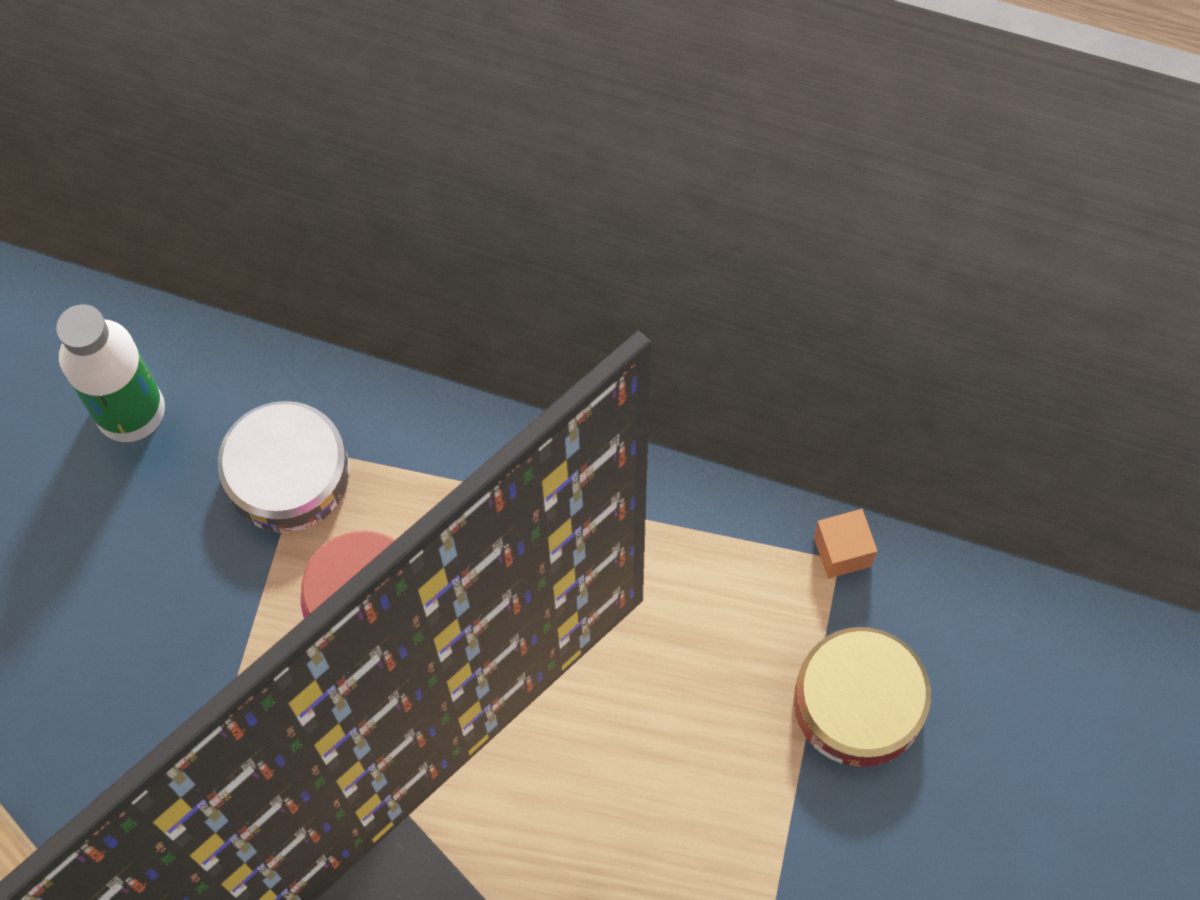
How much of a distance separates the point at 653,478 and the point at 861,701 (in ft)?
0.70

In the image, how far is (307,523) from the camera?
129.4 cm

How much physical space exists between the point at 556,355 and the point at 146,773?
3.741ft

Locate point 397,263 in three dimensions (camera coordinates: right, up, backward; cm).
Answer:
(-18.9, 17.4, -180.2)

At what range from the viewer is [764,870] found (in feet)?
3.98

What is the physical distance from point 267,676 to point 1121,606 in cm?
69.3

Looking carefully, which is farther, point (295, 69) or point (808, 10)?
point (295, 69)

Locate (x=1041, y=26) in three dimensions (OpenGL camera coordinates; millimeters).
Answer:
(274, 263, -1196)

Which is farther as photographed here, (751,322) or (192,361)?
(751,322)

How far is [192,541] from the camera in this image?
1.30 m

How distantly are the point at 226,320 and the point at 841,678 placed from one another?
50.1 cm

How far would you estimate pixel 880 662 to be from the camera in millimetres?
1228

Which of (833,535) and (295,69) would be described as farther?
(295,69)

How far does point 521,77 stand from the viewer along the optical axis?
1434 mm

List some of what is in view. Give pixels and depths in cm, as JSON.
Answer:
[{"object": "bottle", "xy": [108, 374], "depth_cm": 124.3}, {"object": "cube", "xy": [845, 543], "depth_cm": 126.4}]

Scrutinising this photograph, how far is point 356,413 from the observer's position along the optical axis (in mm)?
1338

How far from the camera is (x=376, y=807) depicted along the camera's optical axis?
1.05 m

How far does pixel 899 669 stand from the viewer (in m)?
1.23
